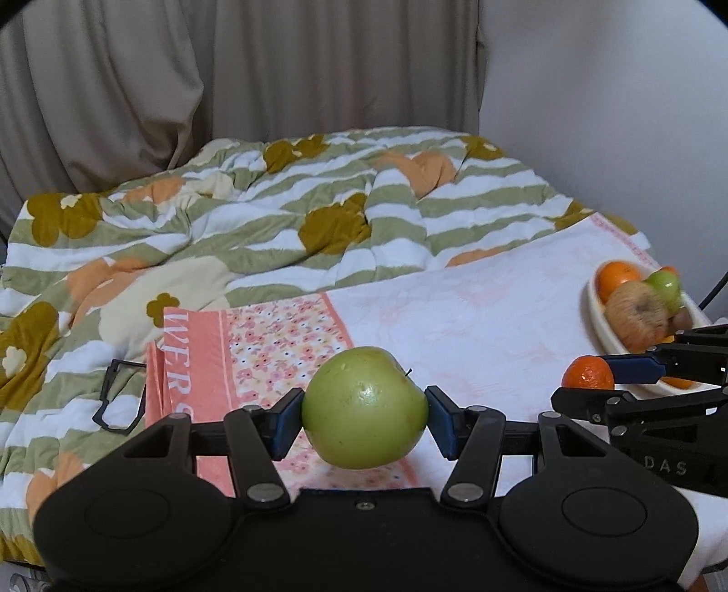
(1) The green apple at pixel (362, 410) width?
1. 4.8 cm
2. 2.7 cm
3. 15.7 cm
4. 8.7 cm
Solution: 1
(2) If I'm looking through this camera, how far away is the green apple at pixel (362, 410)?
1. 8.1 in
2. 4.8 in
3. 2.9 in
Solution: 2
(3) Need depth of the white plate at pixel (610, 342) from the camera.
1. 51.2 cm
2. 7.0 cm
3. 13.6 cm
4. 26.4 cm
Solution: 4
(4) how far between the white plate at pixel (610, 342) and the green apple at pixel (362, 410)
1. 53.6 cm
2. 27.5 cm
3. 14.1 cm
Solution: 2
